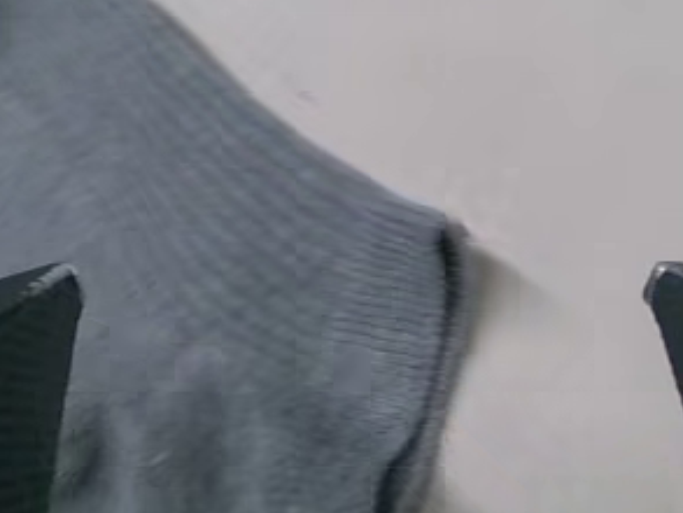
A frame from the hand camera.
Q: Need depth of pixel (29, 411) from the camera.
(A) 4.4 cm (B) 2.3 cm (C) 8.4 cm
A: C
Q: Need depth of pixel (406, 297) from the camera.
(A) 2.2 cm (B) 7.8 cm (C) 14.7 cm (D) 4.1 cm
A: C
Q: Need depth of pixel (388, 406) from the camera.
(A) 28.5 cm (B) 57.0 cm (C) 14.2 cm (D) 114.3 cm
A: C
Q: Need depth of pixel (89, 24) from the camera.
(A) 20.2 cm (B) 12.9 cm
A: A
